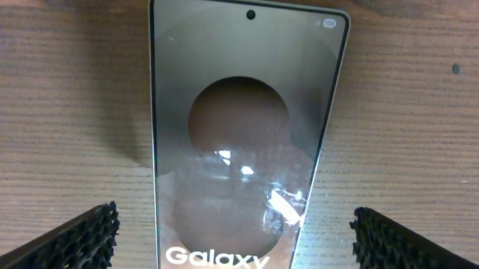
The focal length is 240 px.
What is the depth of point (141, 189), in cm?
12.7
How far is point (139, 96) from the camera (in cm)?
11.0
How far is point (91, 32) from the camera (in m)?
0.10
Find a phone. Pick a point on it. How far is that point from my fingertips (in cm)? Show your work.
Where the fingertips would meet: at (238, 221), depth ≈ 9.5 cm
Phone: at (247, 54), depth ≈ 10.4 cm
Forward = object depth − fingertip depth = 10.4 − 9.5 = 0.9 cm
Right of the fingertips ≈ 0.3 cm
Down from the fingertips ≈ -6.8 cm
Straight-line distance = √(forward² + right² + down²) = √(0.9² + 0.3² + (-6.8)²) = 6.9 cm
